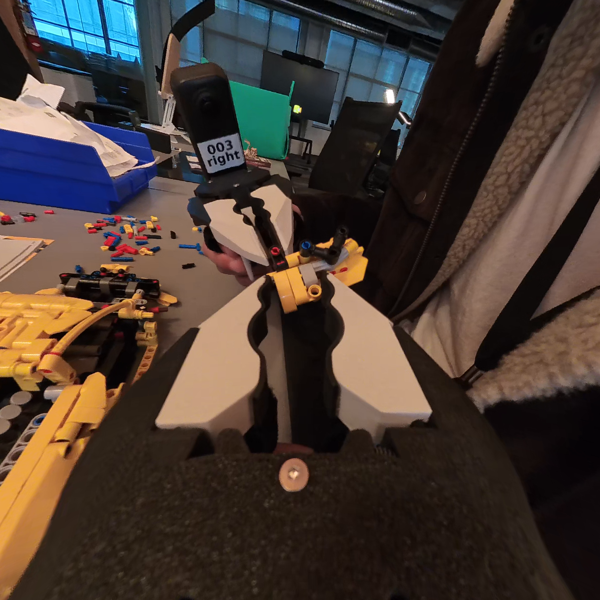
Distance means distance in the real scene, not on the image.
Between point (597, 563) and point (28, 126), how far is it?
0.722m
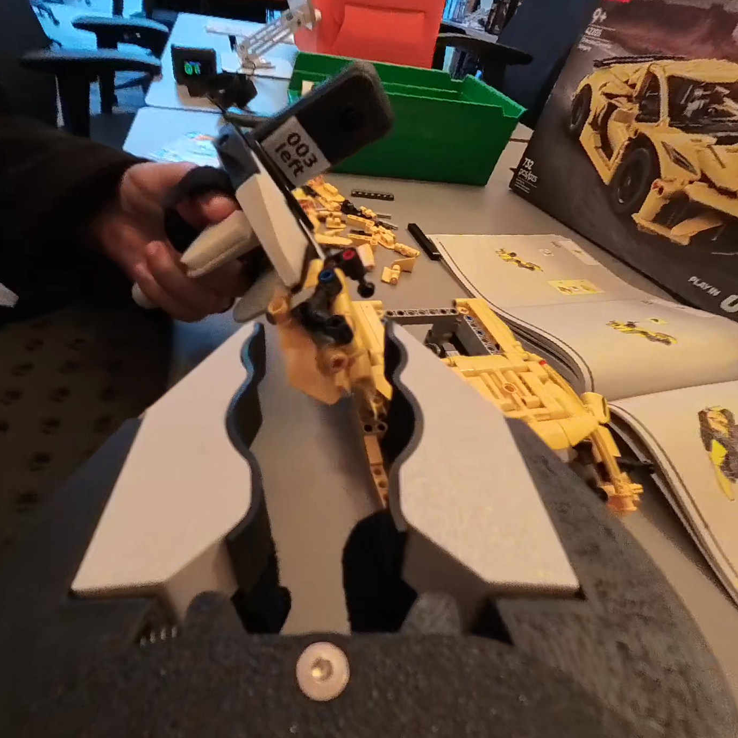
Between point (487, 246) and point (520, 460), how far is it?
0.447m
